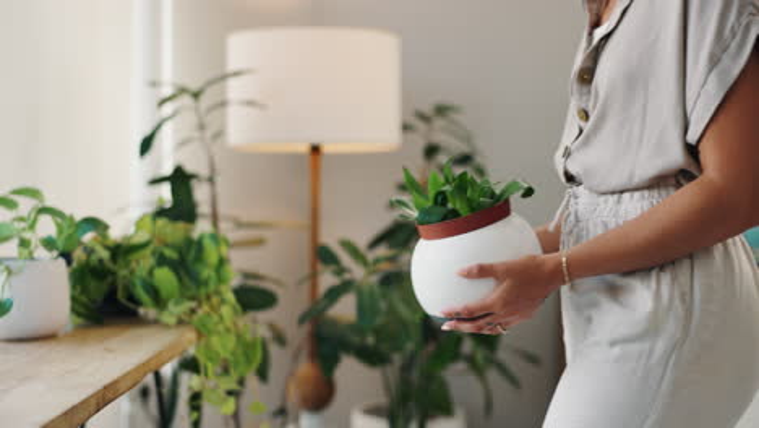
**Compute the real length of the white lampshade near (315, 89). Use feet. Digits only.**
1.4

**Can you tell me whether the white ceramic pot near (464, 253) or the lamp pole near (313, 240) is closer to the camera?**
white ceramic pot

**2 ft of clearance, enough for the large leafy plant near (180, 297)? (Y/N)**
Y

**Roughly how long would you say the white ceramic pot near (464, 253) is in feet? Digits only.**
0.6

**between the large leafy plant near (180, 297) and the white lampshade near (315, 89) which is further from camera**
white lampshade

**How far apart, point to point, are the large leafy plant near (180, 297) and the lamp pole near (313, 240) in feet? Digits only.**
3.0

